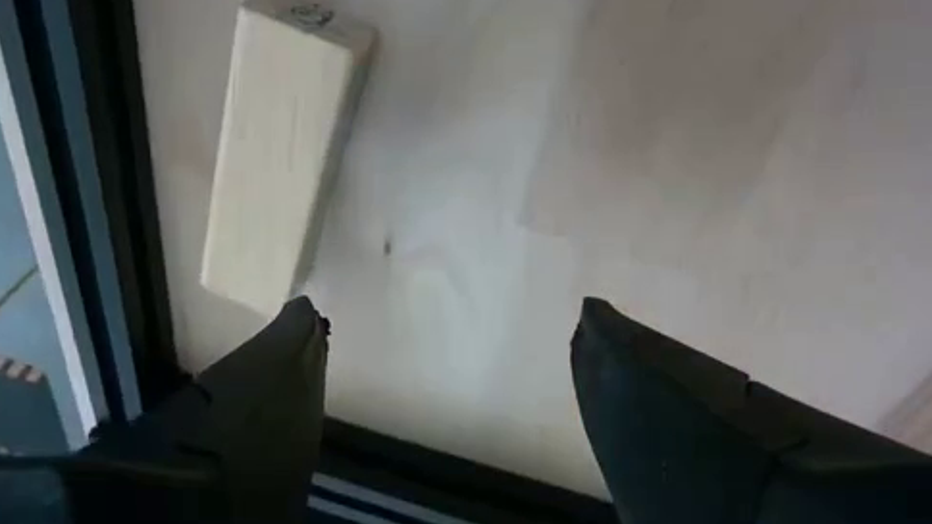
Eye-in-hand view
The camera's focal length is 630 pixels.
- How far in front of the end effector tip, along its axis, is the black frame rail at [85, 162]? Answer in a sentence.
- To be level with the black frame rail at [85, 162], the gripper must still advance 4.2cm.
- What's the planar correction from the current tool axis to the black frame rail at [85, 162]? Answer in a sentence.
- To center the black frame rail at [85, 162] on the tool axis, the gripper moves 8.0cm to the left and 2.0cm up.
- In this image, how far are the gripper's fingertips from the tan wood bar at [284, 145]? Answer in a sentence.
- Measured from the fingertips, the tan wood bar at [284, 145] is 5.1cm away.
